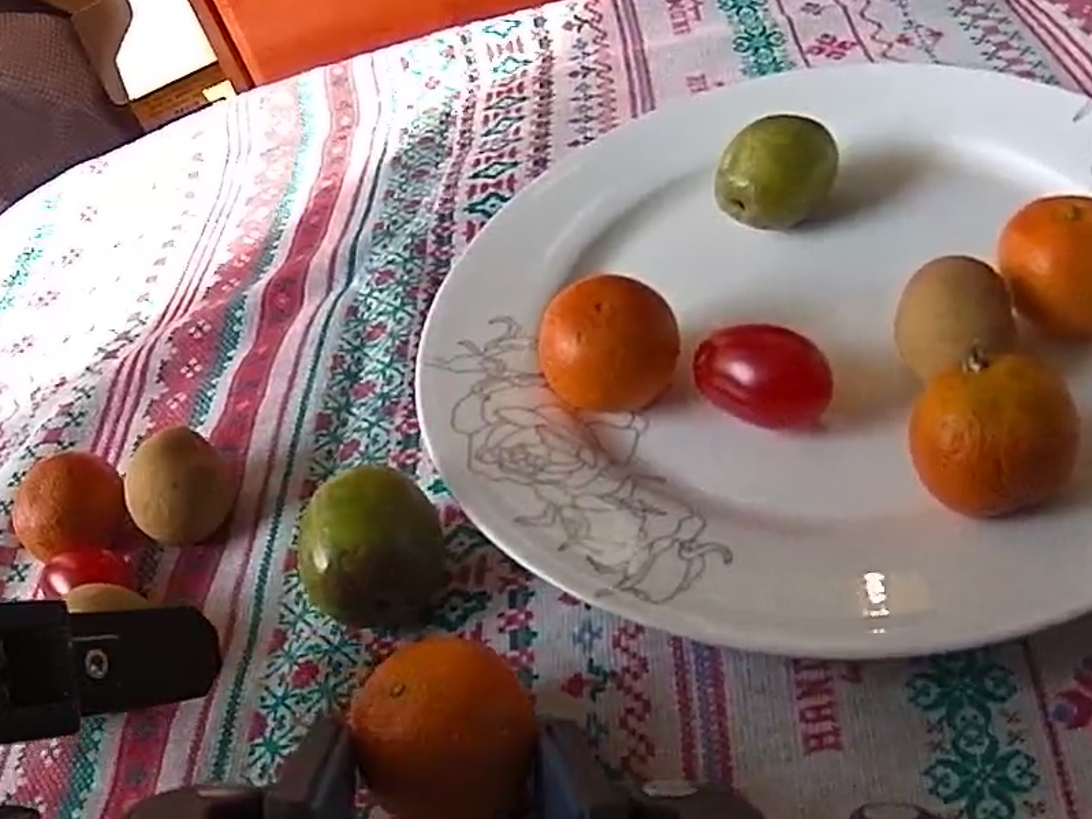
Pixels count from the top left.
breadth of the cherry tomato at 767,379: 2.0 cm
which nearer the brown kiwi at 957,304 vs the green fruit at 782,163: the brown kiwi
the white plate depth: 18.6 cm
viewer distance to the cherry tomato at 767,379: 19.1 cm
